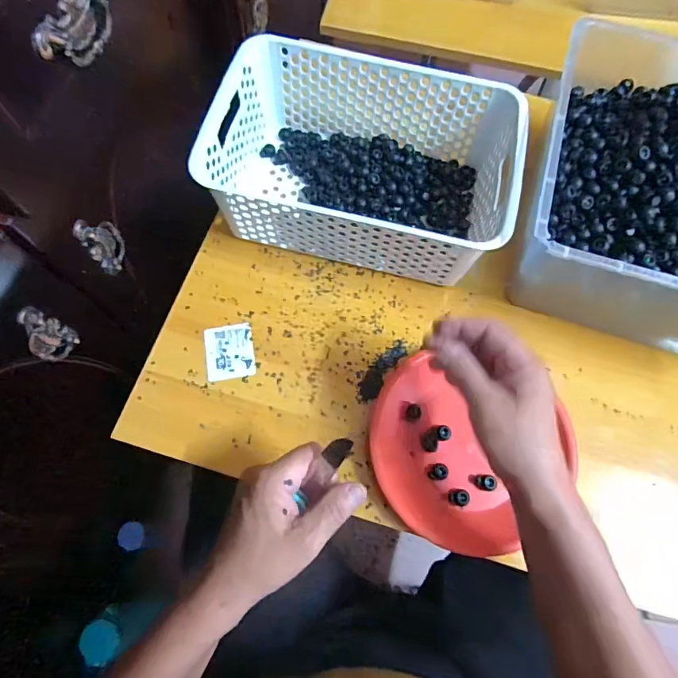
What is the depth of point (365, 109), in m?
0.44
